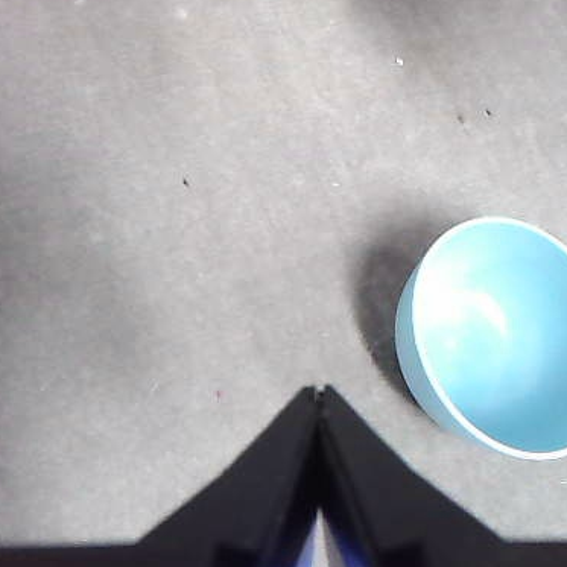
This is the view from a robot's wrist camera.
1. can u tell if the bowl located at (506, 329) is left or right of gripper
Right.
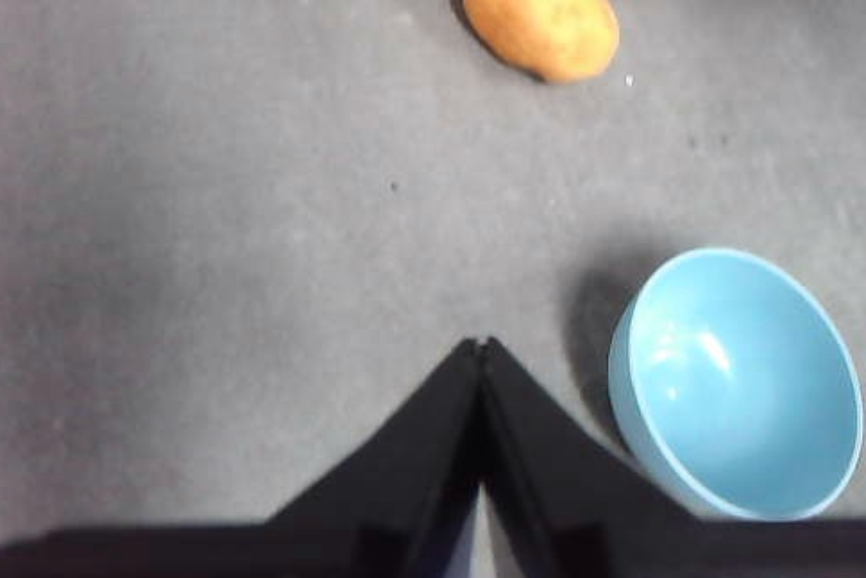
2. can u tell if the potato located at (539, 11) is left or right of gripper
Right.
